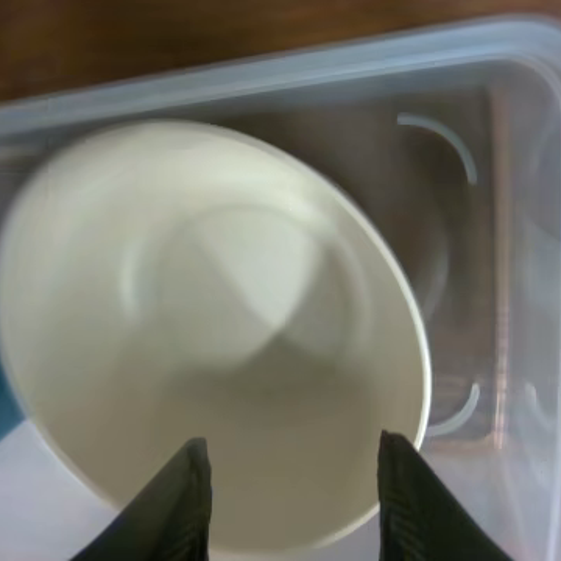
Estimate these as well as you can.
**Question:** aim check on the container at (457, 119), tolerance 5cm
Answer in JSON.
**Answer:** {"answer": false}

**Question:** How far forward along the gripper's pointing direction does the container at (457, 119) sit relative to the gripper's fingertips (centimetres)? Roughly is fine. Answer in JSON.
**Answer:** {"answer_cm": 13}

